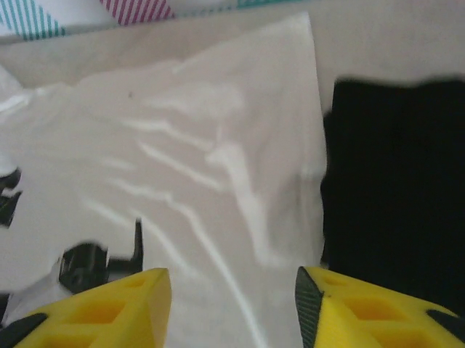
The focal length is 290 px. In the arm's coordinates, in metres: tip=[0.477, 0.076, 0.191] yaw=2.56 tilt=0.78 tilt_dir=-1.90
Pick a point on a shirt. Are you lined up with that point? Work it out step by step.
Shirt: at (182, 145)
Going straight down, the gripper lands at: (280, 267)
Offset right in the image ≈ -0.100 m
Offset up in the image ≈ 0.130 m
Image right, in the arm's axes = (cos(yaw), sin(yaw)) = (cos(2.56), sin(2.56)) = (-0.836, 0.549)
Image up, in the arm's axes = (-sin(yaw), cos(yaw)) = (-0.549, -0.836)
Move = offset right × image right + offset up × image up = -0.100 × (-0.836, 0.549) + 0.130 × (-0.549, -0.836) = (0.012, -0.164) m
Goal = tip + move = (0.477, 0.076) + (0.012, -0.164) = (0.489, -0.088) m
Distance to move = √(0.012² + (-0.164)²) = 0.164 m
Lined up (within 0.02 m)? 0.164 ≥ 0.02, so no
